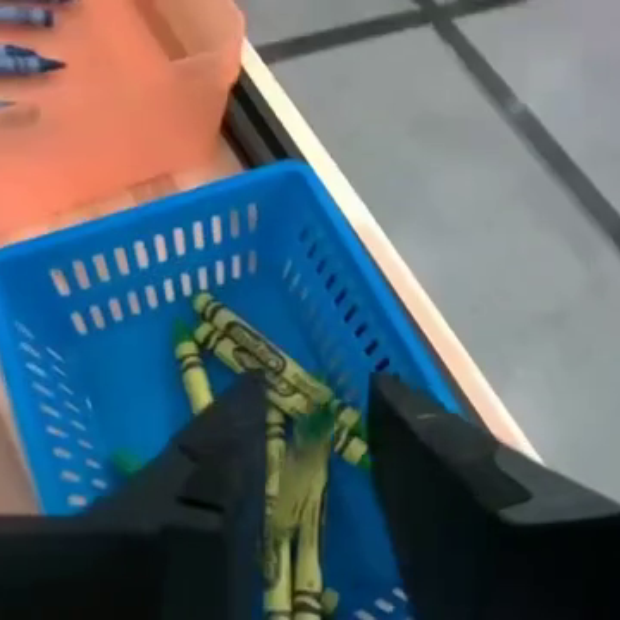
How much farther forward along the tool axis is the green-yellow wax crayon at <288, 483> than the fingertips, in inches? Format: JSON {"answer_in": 2.4}
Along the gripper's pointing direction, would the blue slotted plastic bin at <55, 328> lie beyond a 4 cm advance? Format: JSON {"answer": true}
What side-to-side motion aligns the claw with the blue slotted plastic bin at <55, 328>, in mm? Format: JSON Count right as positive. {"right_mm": -88}
